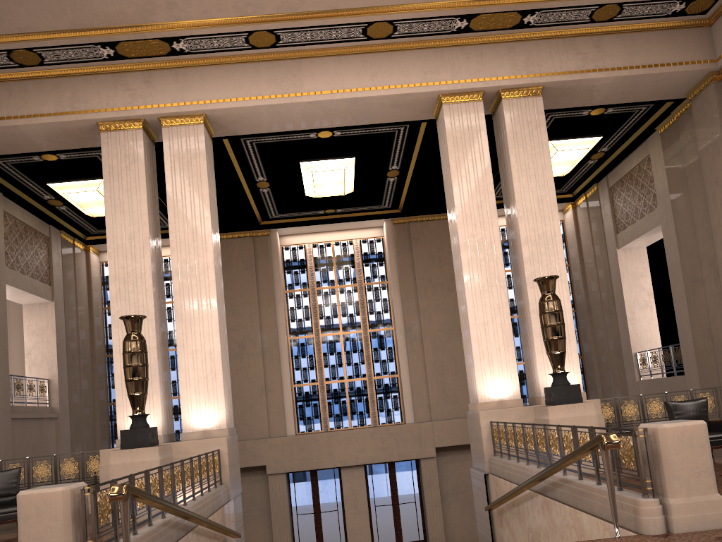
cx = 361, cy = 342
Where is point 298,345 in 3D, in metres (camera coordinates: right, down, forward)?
(-1.75, 0.09, 17.46)

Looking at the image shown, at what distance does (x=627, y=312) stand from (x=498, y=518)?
26.7 ft

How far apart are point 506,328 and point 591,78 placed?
4547 mm

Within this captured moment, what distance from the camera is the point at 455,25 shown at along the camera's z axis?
10.2 metres

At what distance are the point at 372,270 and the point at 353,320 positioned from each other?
1.53 m

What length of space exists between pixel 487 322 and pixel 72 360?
10701mm

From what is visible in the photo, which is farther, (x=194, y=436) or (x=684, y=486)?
(x=194, y=436)

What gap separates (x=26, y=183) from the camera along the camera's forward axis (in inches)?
507

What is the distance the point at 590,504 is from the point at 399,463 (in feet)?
36.6

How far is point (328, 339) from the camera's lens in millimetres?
17492

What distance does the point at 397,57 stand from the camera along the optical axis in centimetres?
1050

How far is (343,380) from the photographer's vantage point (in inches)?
683

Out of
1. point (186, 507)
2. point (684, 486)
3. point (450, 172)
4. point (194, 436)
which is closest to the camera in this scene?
point (684, 486)

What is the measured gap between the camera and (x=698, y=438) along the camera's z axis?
4.76 m

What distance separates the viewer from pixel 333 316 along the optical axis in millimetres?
17576

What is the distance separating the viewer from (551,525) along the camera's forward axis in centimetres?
678

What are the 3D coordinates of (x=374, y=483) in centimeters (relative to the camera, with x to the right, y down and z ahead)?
(35, 377, 1665)

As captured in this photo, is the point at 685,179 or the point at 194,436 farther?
the point at 685,179

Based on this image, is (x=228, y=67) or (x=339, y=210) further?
(x=339, y=210)

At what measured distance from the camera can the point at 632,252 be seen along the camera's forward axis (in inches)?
605

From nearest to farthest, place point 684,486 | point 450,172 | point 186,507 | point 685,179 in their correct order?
point 684,486 → point 186,507 → point 450,172 → point 685,179

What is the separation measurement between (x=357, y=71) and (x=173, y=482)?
7.35m

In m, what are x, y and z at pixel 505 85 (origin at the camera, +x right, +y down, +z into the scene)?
(2.45, -4.35, 10.50)
